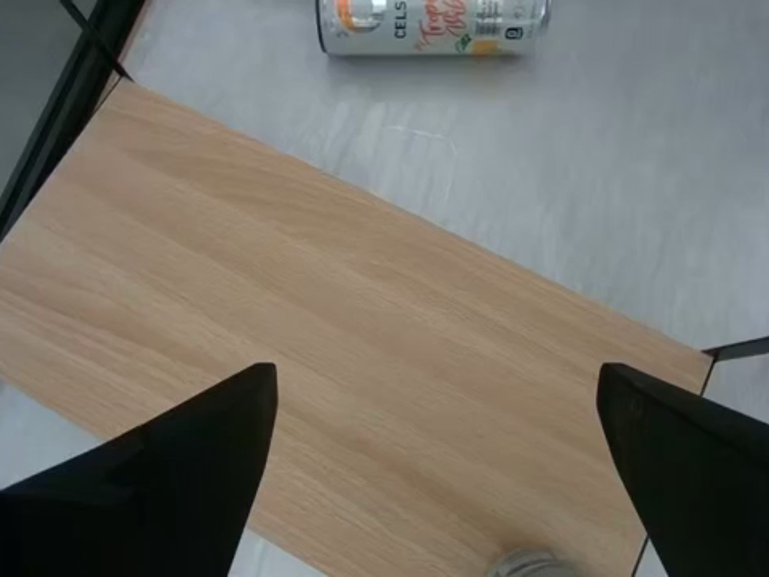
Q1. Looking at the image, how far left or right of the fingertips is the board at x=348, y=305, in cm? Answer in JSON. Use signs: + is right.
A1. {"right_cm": -3.2}

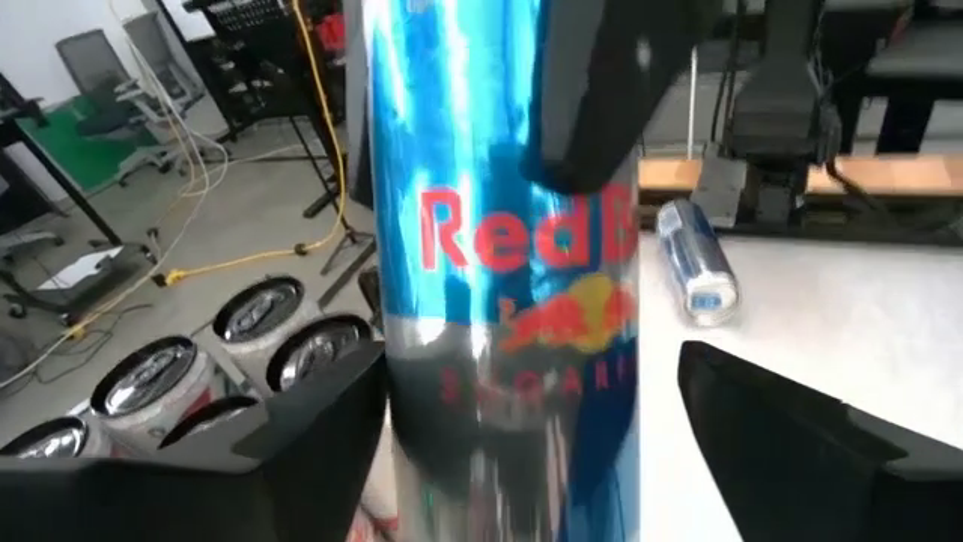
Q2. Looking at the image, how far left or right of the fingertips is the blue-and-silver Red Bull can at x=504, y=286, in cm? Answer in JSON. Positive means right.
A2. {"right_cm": -0.7}

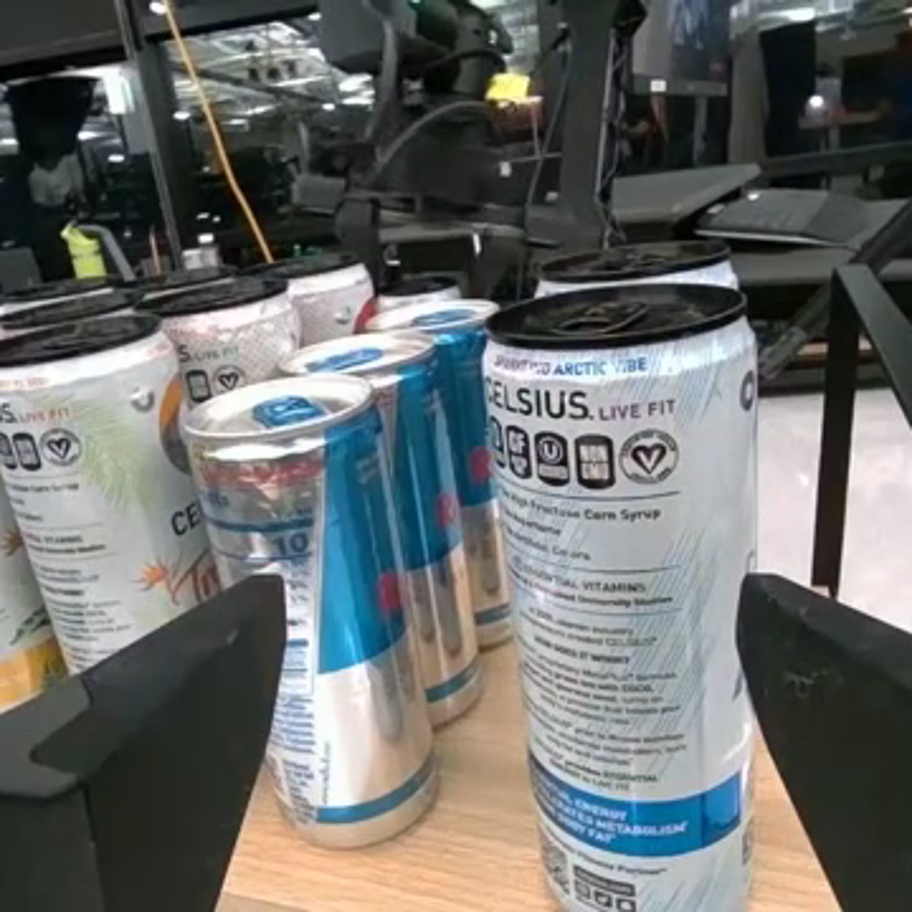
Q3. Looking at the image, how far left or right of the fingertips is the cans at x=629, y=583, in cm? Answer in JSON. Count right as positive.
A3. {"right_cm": 3.0}

